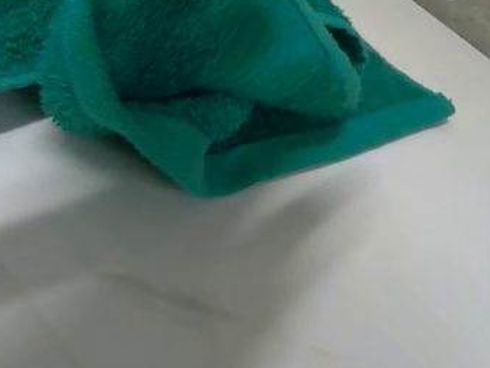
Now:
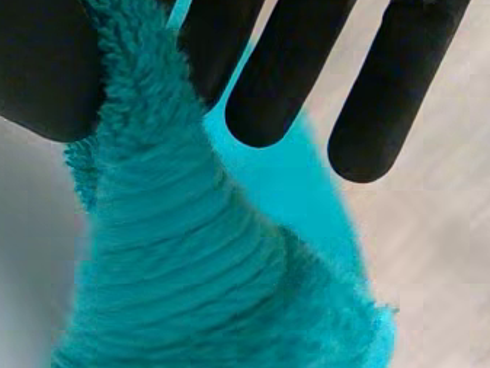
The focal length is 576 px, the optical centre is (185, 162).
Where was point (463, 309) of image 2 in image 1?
out of view
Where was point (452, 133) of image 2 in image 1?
out of view
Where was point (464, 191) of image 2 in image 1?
out of view
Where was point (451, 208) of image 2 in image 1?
out of view
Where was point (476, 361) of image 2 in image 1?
out of view
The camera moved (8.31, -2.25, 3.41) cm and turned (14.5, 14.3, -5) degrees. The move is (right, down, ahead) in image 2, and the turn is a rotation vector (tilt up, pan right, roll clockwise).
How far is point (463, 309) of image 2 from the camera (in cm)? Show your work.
Same point in image 1: out of view, so can't triangulate
Depth ≈ 50.8 cm
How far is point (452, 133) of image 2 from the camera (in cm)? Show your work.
Same point in image 1: out of view, so can't triangulate
Depth ≈ 50.8 cm
